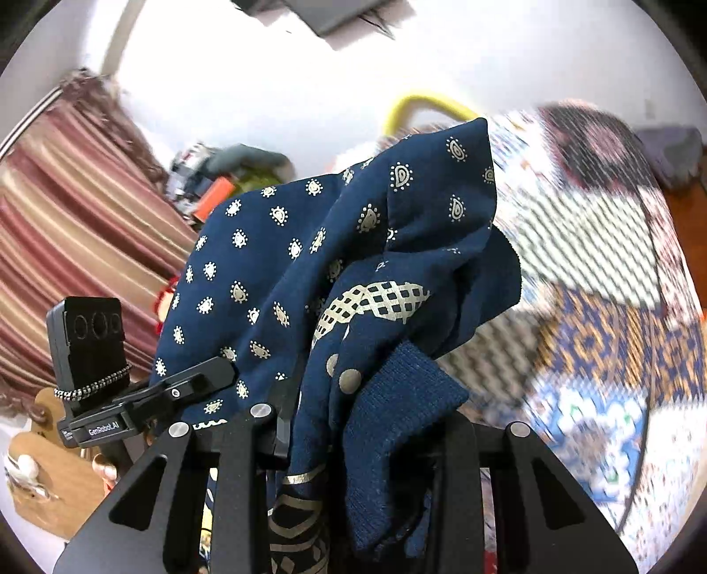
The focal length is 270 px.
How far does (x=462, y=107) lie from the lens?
3.091ft

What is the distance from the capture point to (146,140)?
1395 millimetres

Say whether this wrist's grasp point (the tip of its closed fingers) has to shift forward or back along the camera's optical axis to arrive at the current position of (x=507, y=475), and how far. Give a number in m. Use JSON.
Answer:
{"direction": "back", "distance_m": 0.076}

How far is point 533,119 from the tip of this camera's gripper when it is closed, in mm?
569

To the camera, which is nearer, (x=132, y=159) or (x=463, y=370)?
(x=463, y=370)

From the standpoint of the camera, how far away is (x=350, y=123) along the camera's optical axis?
119.1 centimetres

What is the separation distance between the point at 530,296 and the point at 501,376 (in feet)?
0.331

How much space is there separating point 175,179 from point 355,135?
112.2cm

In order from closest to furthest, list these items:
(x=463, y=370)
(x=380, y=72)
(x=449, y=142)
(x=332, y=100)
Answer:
(x=449, y=142) < (x=463, y=370) < (x=380, y=72) < (x=332, y=100)

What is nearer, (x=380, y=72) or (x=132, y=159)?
(x=380, y=72)

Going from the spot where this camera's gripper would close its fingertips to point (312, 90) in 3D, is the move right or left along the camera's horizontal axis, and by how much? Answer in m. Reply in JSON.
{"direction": "left", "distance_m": 0.160}

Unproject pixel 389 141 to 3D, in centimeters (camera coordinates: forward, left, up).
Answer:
(56.1, -10.4, 35.1)

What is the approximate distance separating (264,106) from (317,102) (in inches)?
11.94

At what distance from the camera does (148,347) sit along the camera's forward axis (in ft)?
4.303

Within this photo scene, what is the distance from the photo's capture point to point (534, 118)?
0.354 metres

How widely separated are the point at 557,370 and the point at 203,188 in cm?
161.0

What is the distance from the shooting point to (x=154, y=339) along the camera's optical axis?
135.3 cm

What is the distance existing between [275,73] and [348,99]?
39.1cm

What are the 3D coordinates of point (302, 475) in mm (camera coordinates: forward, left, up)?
(68, 13, -55)

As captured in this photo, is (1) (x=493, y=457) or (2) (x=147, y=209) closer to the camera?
(1) (x=493, y=457)

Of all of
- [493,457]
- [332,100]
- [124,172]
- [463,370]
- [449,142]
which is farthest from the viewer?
[124,172]

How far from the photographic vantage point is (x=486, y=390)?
262 mm

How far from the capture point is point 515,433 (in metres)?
0.064

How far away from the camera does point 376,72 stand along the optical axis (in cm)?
91.1

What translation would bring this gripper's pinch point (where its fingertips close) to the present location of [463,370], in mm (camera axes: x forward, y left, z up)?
(158, -136, -54)

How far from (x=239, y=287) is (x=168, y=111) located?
6.154 ft

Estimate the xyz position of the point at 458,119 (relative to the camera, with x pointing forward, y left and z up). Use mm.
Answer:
(994, -518, 795)
